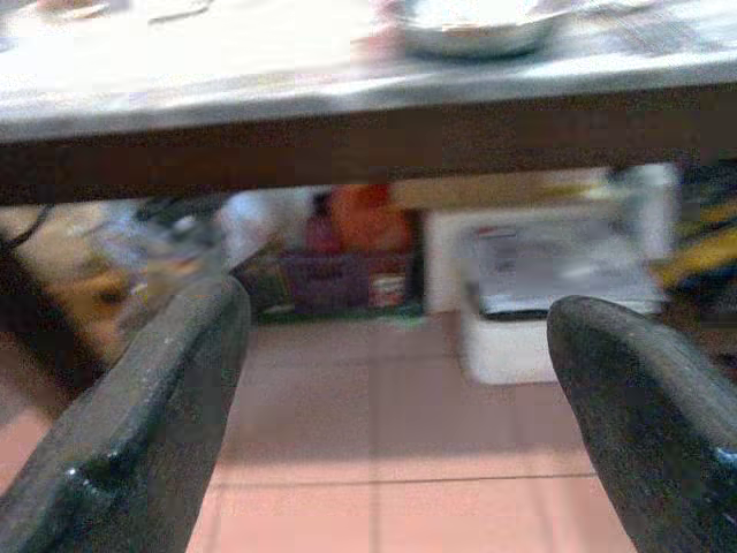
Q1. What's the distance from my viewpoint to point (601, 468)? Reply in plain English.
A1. Point (601, 468) appears at a camera distance of 8.4 centimeters.

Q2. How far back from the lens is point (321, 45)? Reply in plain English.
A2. Point (321, 45) lies at roughly 45.5 centimeters from the camera.

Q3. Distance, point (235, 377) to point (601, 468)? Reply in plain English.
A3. Point (235, 377) and point (601, 468) are 7.0 centimeters apart.

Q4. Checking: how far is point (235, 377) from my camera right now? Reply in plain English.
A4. Relative to the camera, point (235, 377) sits at a depth of 9.3 centimeters.

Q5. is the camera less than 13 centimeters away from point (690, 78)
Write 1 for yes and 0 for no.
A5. 0

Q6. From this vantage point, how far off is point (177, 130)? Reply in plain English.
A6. The range from the camera to point (177, 130) is 35.4 centimeters.

